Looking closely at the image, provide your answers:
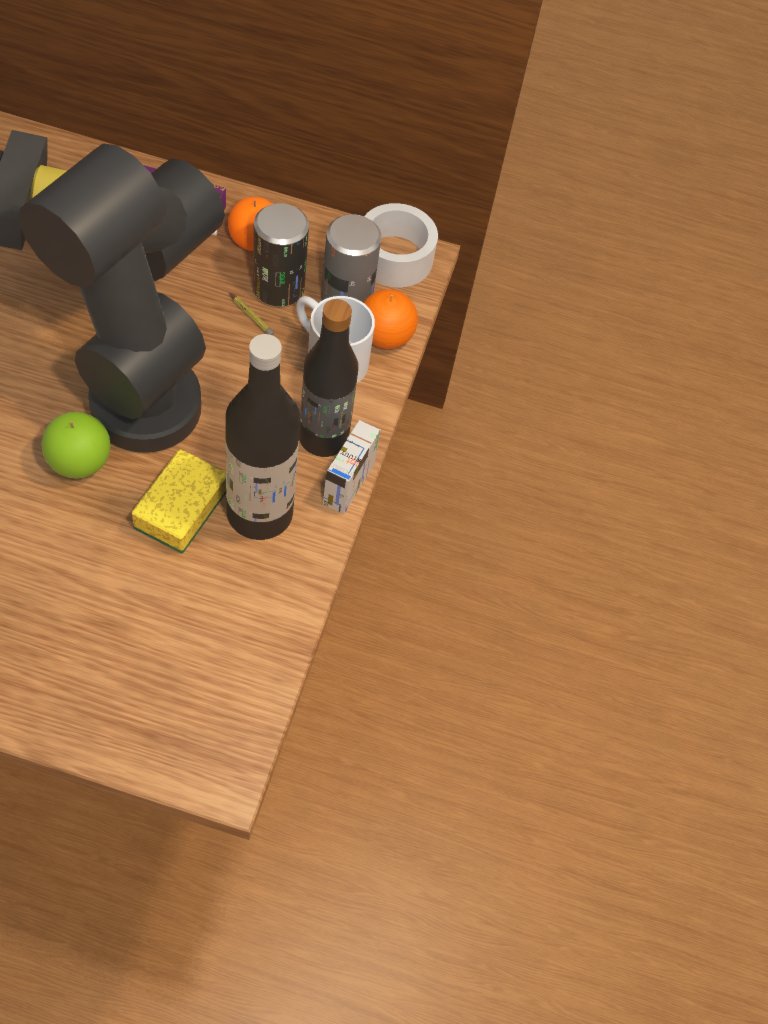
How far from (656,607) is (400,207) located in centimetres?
95.0

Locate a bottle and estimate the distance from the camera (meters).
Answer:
(261,447), 1.258 meters

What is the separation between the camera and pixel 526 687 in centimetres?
213.8

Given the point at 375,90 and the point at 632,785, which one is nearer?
the point at 375,90

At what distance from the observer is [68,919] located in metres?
1.87

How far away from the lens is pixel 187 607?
1.37m

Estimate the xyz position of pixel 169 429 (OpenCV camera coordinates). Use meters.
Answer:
(-0.245, -0.094, 1.440)

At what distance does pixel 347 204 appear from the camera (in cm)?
204.2

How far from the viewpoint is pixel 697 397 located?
2497 millimetres

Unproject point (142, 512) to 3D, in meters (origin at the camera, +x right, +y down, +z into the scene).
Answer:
(-0.264, 0.001, 1.379)

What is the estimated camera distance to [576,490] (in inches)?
92.68

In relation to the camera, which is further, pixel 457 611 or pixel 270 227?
pixel 457 611

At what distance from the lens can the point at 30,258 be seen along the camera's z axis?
1.59 m

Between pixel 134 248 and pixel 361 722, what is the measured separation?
3.392ft

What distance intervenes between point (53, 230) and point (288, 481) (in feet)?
1.14

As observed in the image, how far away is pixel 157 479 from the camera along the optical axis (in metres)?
1.40

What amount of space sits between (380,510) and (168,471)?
910 millimetres

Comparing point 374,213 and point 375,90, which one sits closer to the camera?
point 374,213
